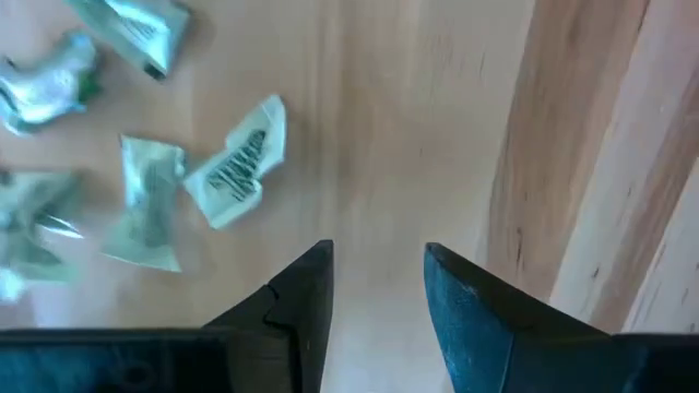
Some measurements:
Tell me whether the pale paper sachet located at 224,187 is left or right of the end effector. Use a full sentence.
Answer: In the photo, the pale paper sachet located at 224,187 is found to the left of the gripper.
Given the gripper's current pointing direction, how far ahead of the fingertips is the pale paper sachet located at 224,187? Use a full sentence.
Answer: Counting only the direction the gripper points, the pale paper sachet located at 224,187 is ahead of the jaw tips by 5 centimeters.
